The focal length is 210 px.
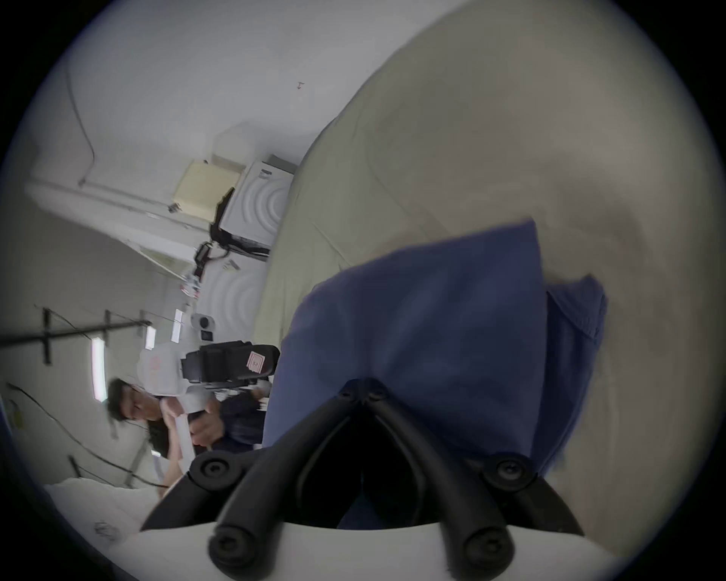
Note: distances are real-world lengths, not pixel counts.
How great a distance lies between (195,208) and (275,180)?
2.118 feet

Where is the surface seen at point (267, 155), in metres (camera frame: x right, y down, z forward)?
(-0.720, -1.013, 1.299)

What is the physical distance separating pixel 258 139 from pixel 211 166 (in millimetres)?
469

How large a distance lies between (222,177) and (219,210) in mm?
428

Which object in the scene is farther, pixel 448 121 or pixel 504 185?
pixel 448 121

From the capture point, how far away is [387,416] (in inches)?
2.89

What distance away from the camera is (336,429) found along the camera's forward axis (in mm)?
68

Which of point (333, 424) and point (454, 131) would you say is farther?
point (454, 131)

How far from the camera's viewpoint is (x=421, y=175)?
0.14 metres

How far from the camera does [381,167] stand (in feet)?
0.67

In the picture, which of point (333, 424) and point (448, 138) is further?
point (448, 138)

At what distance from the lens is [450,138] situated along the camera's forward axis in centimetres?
12.5

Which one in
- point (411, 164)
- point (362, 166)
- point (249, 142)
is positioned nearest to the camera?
point (411, 164)

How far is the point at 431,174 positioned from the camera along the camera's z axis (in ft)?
0.44

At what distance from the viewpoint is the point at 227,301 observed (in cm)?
102.6

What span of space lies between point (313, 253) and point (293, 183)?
1.03m

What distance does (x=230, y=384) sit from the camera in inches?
7.52

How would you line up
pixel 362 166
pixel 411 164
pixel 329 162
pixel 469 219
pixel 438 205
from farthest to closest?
1. pixel 329 162
2. pixel 362 166
3. pixel 411 164
4. pixel 438 205
5. pixel 469 219

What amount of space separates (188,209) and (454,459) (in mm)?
1859

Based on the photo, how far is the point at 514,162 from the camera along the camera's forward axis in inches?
3.16

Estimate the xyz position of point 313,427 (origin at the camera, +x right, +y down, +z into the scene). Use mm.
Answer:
(-18, 49, 66)

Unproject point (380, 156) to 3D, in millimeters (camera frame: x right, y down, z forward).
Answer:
(20, -153, 213)

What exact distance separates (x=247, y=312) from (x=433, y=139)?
1.19 m
